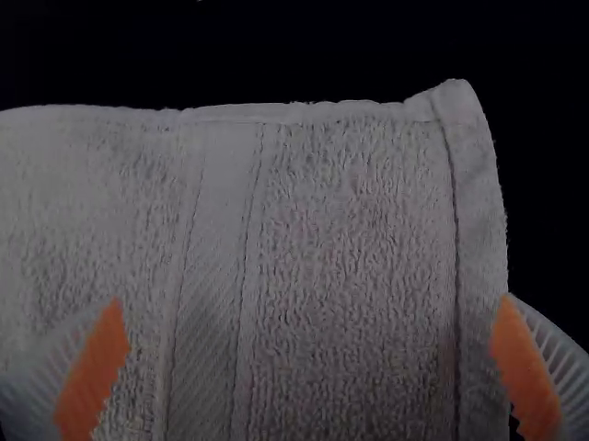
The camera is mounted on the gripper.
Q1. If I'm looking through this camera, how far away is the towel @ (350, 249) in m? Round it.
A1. 0.13 m

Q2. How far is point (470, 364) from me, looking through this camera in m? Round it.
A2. 0.11 m

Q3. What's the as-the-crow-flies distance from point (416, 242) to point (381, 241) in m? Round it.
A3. 0.01 m

